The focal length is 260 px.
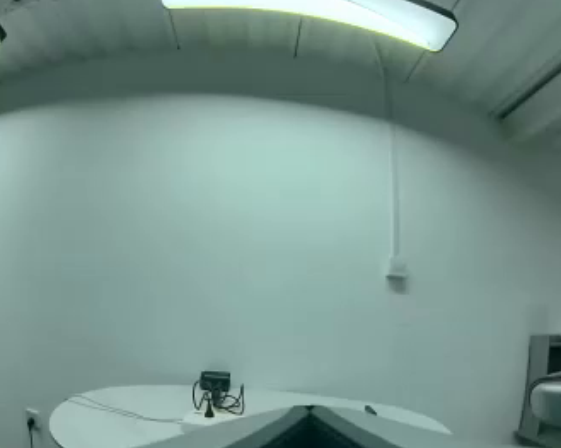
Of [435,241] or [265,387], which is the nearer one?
[265,387]

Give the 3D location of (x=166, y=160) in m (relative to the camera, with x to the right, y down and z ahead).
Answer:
(-0.547, -0.315, 1.224)

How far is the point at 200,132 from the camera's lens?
1.28 meters

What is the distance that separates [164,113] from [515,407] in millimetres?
2554

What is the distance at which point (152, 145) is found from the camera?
1.25 meters

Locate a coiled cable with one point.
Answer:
(220, 401)

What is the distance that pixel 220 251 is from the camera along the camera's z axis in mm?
1089

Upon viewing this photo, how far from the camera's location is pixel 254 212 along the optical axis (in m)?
1.15

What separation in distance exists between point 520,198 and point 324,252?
1402mm

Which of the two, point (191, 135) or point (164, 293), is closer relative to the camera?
point (164, 293)

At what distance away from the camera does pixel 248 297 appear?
3.381ft

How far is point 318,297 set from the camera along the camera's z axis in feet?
3.41

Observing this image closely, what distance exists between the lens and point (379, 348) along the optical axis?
974mm

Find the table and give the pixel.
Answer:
(128,416)

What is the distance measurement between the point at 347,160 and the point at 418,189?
401 mm

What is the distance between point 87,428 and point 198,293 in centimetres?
64.8

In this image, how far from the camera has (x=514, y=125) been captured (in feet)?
4.68

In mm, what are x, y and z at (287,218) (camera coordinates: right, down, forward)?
(30, -23, 1147)
